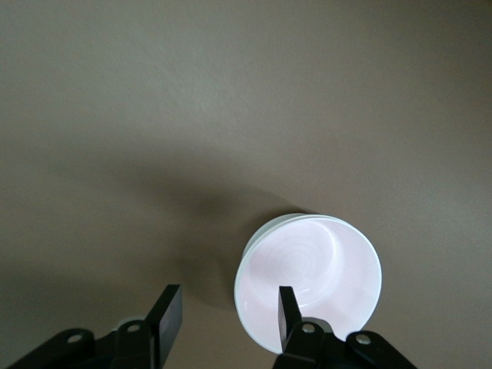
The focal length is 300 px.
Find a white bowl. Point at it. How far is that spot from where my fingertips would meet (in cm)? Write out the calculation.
Where the fingertips would meet: at (229, 300), depth ≈ 16.4 cm
White bowl: at (317, 254), depth ≈ 27.6 cm
Forward = object depth − fingertip depth = 27.6 − 16.4 = 11.2 cm
Right of the fingertips ≈ 7.4 cm
Down from the fingertips ≈ -0.1 cm
Distance = √(forward² + right² + down²) = √(11.2² + 7.4² + (-0.1)²) = 13.4 cm
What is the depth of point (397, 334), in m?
0.321
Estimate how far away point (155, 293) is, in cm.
26.8
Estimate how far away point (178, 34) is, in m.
0.231
